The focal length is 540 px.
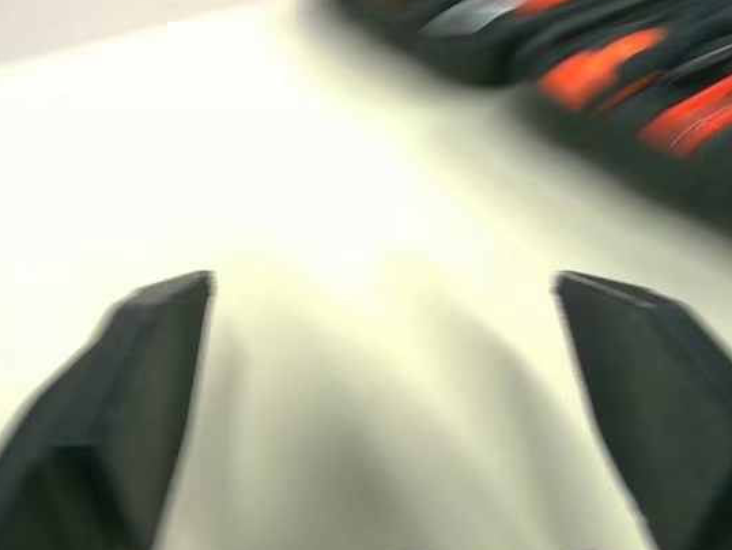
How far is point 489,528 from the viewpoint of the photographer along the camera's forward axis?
0.348ft

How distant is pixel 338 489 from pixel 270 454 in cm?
1.7

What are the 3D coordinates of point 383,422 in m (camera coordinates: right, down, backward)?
(0.004, 0.033, -0.122)

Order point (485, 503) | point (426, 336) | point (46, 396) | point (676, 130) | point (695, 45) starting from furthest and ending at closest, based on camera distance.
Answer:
1. point (695, 45)
2. point (676, 130)
3. point (426, 336)
4. point (485, 503)
5. point (46, 396)

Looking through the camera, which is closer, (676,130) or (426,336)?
(426,336)

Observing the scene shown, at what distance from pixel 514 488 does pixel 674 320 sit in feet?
0.175

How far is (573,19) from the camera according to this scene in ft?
0.721

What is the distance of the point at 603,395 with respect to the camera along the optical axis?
0.091m

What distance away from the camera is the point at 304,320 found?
0.140 m

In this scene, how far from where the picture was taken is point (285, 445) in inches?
4.63

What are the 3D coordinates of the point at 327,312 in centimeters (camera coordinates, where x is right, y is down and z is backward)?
(-1.0, 1.0, -14.2)

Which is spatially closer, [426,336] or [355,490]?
[355,490]

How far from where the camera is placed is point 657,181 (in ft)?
0.539

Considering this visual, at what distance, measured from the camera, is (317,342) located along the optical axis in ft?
0.444

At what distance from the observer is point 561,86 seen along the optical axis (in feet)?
0.627

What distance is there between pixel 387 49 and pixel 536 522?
0.219 metres

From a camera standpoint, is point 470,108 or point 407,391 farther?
point 470,108

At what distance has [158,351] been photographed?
74mm

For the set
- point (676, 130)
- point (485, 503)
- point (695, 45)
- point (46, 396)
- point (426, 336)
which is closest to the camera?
point (46, 396)

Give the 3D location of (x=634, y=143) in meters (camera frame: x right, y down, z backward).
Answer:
(0.083, -0.041, -0.167)

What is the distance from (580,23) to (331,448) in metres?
0.195

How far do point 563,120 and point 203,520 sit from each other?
165 mm

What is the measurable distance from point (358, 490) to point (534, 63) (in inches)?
6.63
